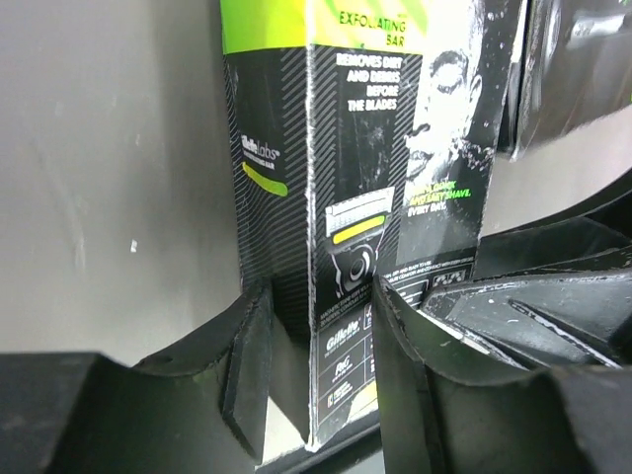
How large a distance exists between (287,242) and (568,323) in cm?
11.6

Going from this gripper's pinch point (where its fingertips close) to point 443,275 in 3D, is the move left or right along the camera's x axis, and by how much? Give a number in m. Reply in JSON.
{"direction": "right", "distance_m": 0.051}

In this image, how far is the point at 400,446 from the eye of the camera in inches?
3.36

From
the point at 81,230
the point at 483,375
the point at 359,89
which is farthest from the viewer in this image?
the point at 81,230

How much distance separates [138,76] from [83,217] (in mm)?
48

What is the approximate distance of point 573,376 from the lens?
0.033m

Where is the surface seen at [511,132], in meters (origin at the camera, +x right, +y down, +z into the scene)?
(0.082, -0.045, 0.165)

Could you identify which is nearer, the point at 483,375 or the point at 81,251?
the point at 483,375

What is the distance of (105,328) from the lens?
0.138 metres

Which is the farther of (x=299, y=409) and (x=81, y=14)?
(x=299, y=409)

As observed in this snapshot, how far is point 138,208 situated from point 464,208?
0.401 feet

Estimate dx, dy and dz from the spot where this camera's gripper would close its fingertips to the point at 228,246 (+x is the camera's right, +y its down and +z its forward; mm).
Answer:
(-39, -16, 8)

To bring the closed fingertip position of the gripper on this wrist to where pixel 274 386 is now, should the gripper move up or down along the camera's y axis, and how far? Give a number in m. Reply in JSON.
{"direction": "down", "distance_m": 0.038}

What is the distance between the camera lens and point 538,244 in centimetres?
18.1

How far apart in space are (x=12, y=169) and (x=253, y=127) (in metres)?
0.070

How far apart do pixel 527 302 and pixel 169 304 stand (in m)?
0.140

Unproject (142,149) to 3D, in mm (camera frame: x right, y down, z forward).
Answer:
(-59, -29, 128)

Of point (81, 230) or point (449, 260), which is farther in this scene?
point (449, 260)

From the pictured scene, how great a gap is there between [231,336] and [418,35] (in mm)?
96

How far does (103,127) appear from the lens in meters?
0.119

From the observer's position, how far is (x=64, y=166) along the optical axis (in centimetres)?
11.6

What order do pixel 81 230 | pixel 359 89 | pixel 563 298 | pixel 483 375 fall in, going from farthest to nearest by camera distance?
pixel 563 298 > pixel 81 230 > pixel 359 89 > pixel 483 375

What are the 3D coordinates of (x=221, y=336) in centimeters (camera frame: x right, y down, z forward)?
(-2.3, 2.3, 8.9)

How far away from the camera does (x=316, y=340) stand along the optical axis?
12.5cm

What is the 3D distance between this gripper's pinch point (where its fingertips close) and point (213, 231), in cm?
4.8

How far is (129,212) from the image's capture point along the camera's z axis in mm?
131

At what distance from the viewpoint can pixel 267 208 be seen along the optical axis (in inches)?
4.63
